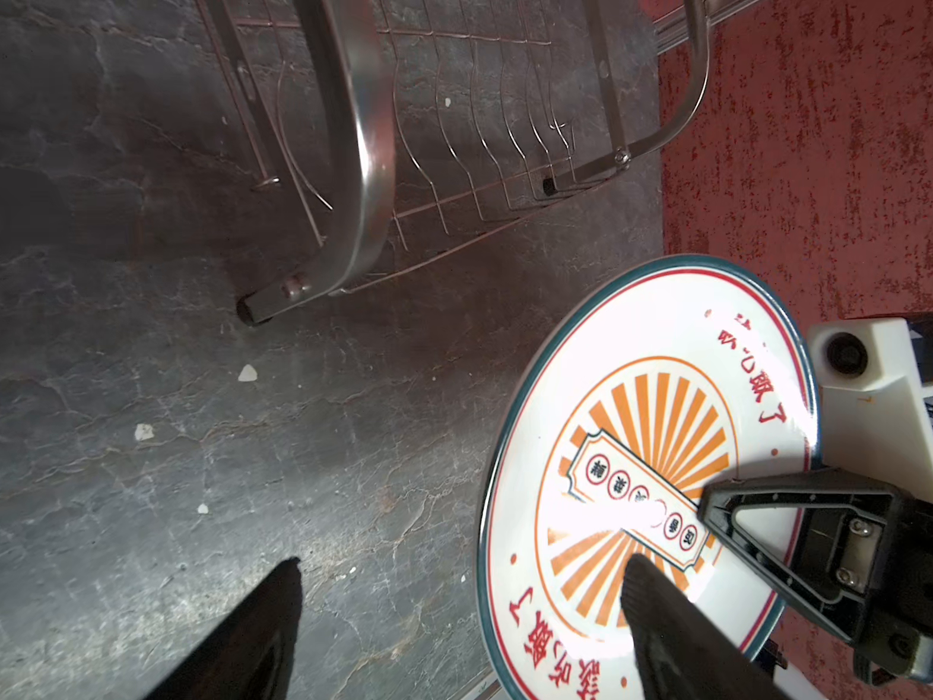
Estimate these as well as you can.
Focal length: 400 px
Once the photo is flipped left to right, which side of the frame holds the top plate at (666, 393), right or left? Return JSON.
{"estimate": "left"}
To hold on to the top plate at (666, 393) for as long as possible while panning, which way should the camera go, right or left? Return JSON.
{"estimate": "right"}
